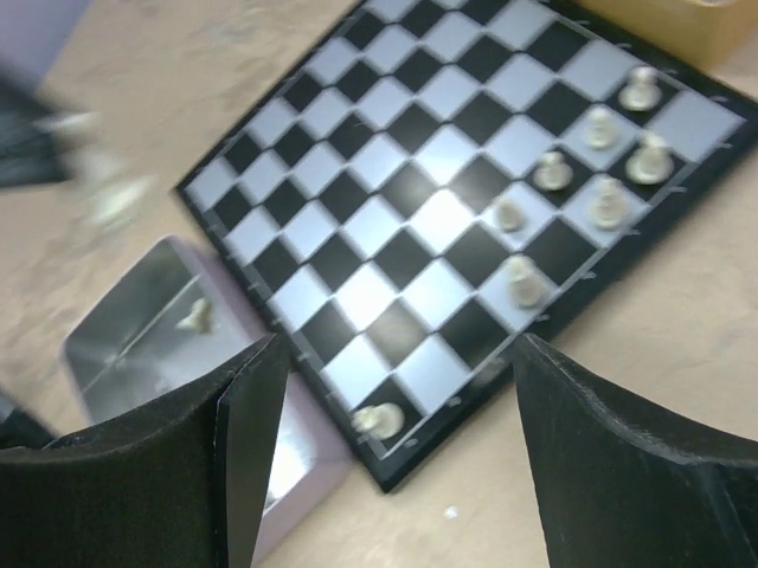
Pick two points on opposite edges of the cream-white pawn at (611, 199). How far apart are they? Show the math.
Actual size ≈ 2.9 cm
Edges: (602, 230), (617, 179)
Size in pixels = √((617 − 602)² + (230 − 179)²) = 53 px
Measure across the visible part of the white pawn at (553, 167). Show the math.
Actual size ≈ 2.1 cm
Edges: (553, 152), (553, 191)
Size in pixels = 191 − 152 = 39 px
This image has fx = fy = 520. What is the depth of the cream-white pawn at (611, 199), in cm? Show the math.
Distance from the camera = focal length × actual size ÷ size in pixels = 520 × 2.9 ÷ 53 = 28.5 cm
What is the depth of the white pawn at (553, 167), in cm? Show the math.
Distance from the camera = focal length × actual size ÷ size in pixels = 520 × 2.1 ÷ 39 = 28.0 cm
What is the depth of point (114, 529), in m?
0.061
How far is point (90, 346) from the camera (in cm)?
35.8
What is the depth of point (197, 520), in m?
0.085
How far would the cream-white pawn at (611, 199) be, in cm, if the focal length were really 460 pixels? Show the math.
Distance from the camera = focal length × actual size ÷ size in pixels = 460 × 2.9 ÷ 53 = 25.2 cm
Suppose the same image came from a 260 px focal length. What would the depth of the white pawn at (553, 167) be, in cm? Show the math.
Distance from the camera = focal length × actual size ÷ size in pixels = 260 × 2.1 ÷ 39 = 14.0 cm
